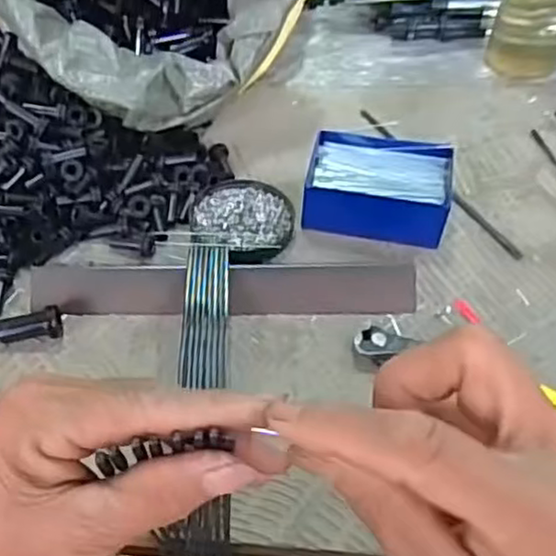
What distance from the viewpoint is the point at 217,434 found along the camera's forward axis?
206 mm

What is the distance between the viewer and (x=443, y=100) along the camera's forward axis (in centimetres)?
71.8

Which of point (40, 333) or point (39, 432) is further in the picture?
point (40, 333)

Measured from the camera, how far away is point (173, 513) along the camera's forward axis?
0.681 feet

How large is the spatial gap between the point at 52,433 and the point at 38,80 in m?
0.447

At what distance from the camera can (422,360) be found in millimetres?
206

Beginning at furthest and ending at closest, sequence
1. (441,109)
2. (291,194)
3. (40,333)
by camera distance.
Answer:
(441,109)
(291,194)
(40,333)

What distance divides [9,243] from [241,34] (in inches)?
10.69

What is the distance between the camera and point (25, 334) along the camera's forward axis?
18.70 inches

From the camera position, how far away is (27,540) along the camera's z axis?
200 mm

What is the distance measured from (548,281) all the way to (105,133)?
370 millimetres

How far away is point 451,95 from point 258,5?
0.235 meters

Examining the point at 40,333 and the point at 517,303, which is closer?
the point at 40,333

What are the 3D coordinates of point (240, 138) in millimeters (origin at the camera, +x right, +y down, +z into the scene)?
(-38, -136, 660)

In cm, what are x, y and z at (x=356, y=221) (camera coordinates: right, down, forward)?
(6.0, -4.7, 57.4)

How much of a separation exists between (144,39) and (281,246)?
0.861ft

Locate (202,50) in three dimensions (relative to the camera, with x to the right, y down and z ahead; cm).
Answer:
(-7.3, -21.6, 63.9)

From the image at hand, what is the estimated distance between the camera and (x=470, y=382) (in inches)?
7.95

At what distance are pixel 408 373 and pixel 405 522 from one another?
41 mm

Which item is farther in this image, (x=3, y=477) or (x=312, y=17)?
(x=312, y=17)

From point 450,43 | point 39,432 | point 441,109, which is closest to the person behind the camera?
point 39,432

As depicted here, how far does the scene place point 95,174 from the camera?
0.559 metres

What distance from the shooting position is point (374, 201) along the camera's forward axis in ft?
1.867
